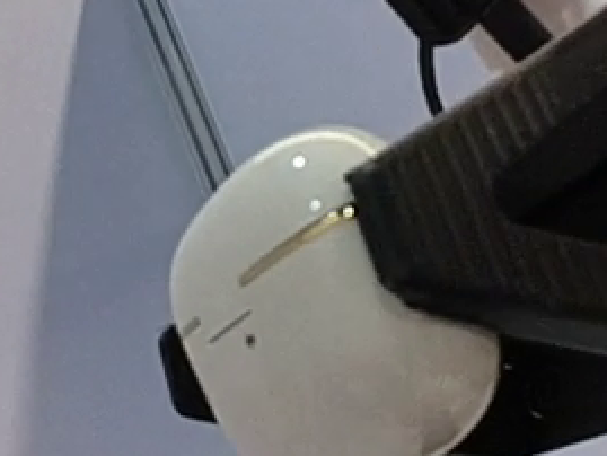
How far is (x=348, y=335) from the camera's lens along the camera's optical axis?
8.1 cm

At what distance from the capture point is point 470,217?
7.7cm

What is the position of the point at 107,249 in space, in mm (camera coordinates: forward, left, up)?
(716, 186, -22)

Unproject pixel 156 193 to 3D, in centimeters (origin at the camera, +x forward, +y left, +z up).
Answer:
(80.8, 15.6, 3.7)

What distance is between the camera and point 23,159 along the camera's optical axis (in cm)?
65.3

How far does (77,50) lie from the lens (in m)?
0.756

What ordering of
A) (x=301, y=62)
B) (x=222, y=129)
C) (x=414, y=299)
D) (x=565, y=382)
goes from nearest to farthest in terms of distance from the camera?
(x=414, y=299), (x=565, y=382), (x=301, y=62), (x=222, y=129)

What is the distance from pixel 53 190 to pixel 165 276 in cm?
15.9

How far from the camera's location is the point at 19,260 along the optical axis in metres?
0.619

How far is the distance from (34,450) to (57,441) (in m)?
0.026

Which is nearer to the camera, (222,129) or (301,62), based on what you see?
(301,62)

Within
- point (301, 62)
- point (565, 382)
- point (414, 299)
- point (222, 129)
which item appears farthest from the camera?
point (222, 129)

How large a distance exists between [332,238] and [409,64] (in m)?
0.720

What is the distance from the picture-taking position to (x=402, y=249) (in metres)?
0.075

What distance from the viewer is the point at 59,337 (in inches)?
24.98

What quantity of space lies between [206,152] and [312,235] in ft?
2.683

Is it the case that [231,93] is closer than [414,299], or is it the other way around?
[414,299]

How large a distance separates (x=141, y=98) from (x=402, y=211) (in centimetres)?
78.9

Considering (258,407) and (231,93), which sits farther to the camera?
(231,93)

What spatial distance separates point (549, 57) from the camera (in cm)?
9.2

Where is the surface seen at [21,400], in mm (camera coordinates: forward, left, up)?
(579, 223, -143)

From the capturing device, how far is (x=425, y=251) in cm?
7.4

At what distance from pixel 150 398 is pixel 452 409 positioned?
0.663 m
